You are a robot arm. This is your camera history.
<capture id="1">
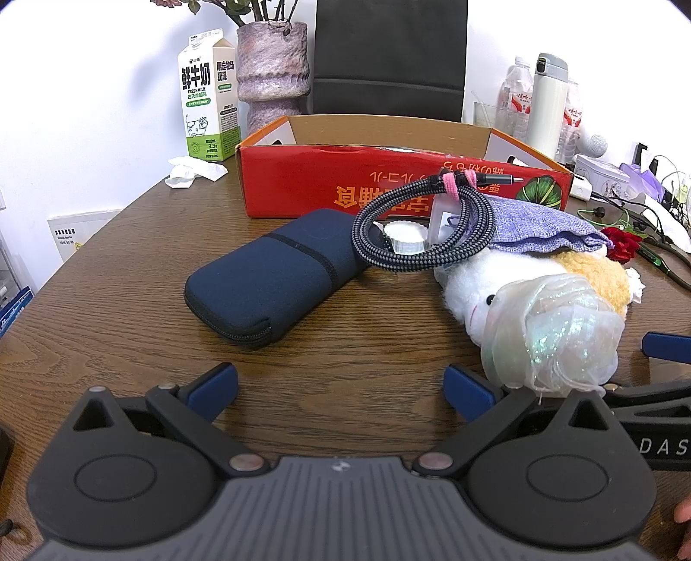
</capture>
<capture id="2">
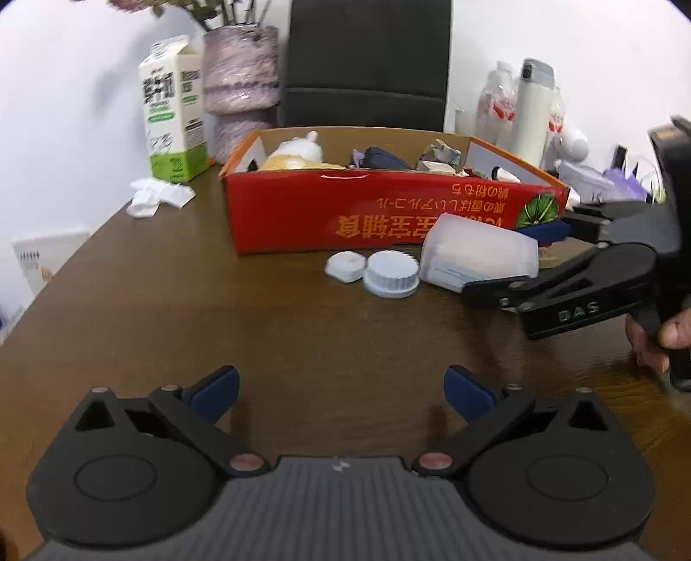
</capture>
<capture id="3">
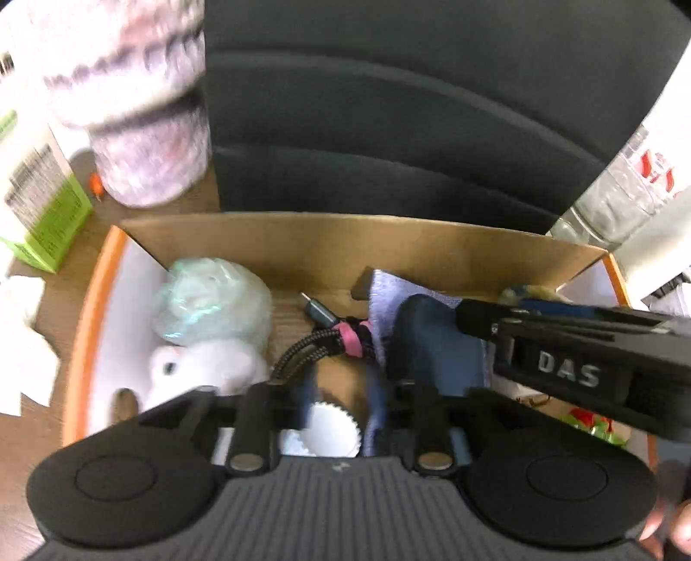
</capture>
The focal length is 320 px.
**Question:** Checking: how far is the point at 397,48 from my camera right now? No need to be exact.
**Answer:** 5 in

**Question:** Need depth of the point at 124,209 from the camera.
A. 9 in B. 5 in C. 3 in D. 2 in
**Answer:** A

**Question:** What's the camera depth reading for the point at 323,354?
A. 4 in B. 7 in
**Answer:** B

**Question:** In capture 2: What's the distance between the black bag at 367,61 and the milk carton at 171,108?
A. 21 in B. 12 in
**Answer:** B

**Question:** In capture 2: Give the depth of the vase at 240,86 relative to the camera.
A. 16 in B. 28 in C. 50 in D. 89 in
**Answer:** A

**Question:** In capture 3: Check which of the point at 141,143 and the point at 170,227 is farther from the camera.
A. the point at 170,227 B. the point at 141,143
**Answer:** B

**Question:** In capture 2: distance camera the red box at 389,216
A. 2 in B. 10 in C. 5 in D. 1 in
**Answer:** B

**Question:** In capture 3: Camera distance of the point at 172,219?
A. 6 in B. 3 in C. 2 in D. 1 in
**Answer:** A

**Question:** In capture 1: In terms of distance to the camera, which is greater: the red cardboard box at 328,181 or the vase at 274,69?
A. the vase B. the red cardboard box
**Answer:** A

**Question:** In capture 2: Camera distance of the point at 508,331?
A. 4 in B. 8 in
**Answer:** B

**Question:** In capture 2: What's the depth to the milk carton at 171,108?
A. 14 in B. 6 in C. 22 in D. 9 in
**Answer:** A

